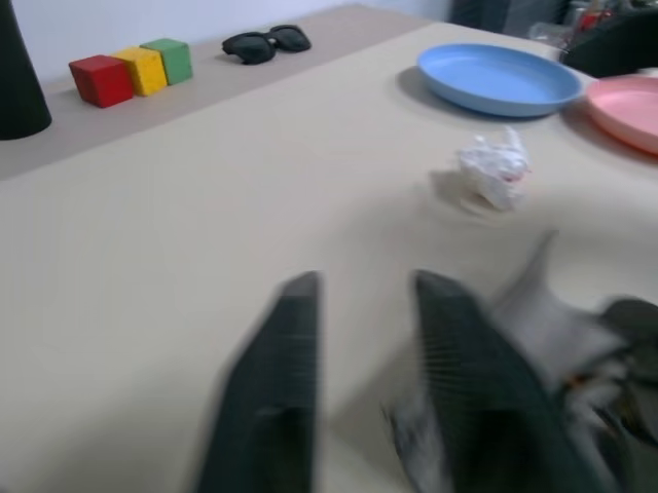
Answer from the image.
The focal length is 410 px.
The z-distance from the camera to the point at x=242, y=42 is 55 cm.
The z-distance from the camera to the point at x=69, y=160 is 36 cm.
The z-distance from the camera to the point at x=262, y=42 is 56 cm.
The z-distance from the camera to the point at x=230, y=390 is 6 cm.
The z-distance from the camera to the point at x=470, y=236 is 29 cm.
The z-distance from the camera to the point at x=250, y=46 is 54 cm.
